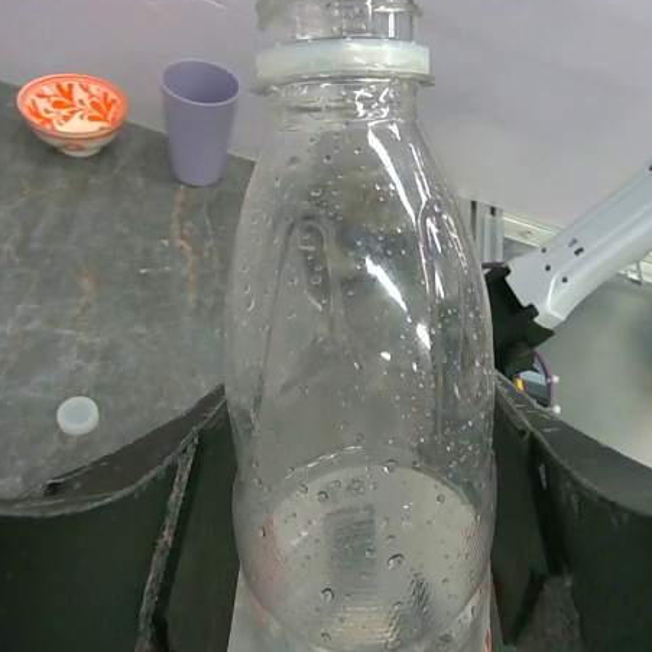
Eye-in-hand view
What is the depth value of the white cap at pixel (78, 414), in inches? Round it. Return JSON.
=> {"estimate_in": 19}
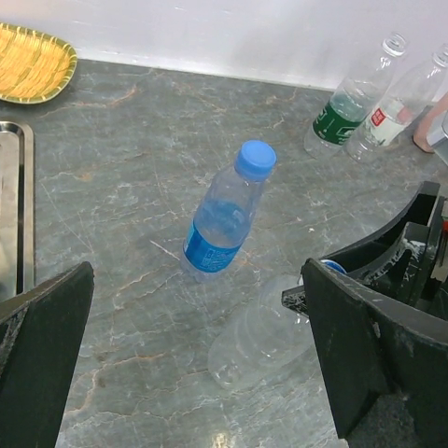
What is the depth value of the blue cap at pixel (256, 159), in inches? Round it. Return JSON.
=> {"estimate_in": 12}
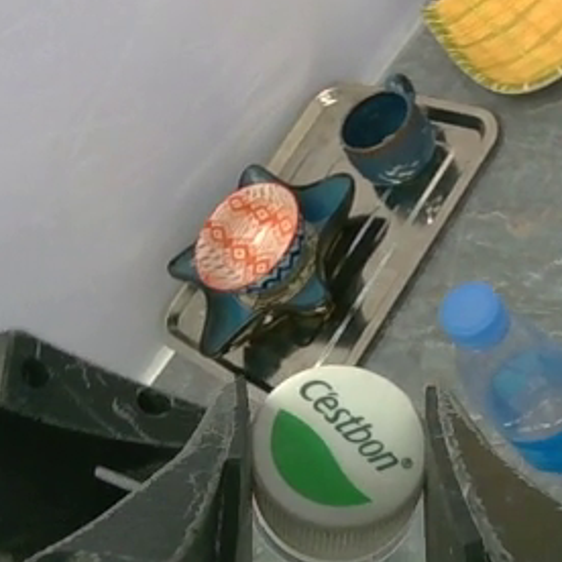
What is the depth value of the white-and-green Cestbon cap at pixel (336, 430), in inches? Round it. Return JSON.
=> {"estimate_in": 5}
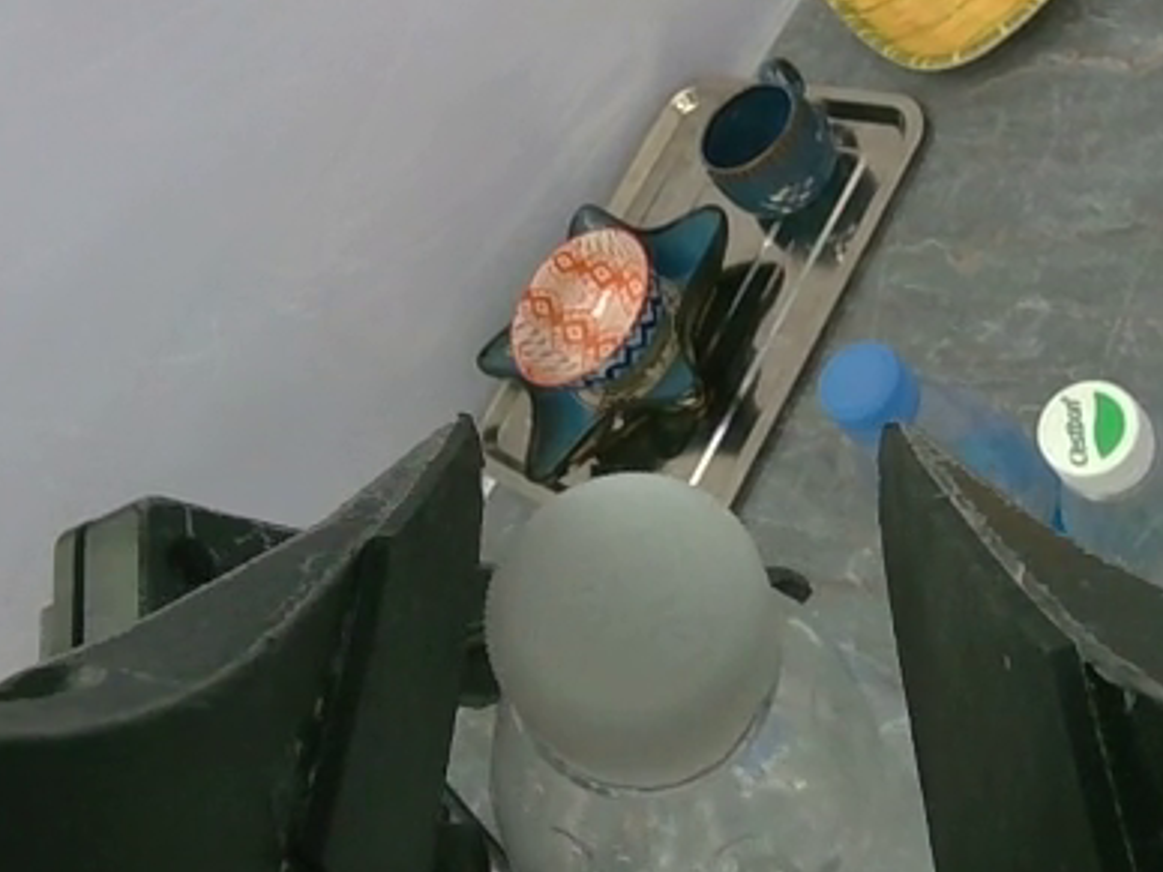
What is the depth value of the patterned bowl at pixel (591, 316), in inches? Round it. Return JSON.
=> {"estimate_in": 31}
